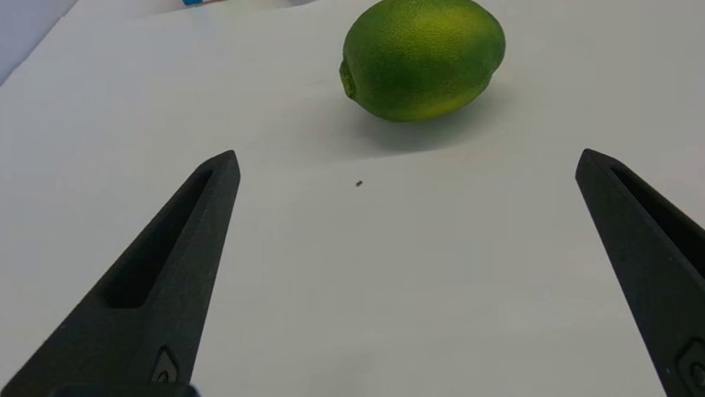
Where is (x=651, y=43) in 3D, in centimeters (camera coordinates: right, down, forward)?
(18.3, -9.5, 25.9)

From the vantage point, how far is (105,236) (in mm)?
251

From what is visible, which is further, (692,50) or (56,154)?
(56,154)

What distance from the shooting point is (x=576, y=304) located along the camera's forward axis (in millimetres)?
170

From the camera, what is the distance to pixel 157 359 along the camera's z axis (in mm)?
73

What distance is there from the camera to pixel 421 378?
16.6 centimetres

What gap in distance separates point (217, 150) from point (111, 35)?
9.17 inches

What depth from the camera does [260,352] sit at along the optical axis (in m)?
0.188

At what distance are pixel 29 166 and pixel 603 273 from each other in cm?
34.7

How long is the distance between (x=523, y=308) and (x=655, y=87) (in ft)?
0.515

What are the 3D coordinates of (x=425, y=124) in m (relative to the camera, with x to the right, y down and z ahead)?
(0.042, -0.042, 0.254)

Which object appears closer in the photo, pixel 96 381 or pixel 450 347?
pixel 96 381

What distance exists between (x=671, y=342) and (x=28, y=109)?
0.429m

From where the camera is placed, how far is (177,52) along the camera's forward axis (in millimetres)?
372

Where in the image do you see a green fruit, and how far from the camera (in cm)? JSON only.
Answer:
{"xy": [424, 54], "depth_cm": 21.1}

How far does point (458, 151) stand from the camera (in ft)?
0.773

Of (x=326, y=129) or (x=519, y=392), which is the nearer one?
(x=519, y=392)

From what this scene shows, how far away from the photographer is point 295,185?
0.803 feet
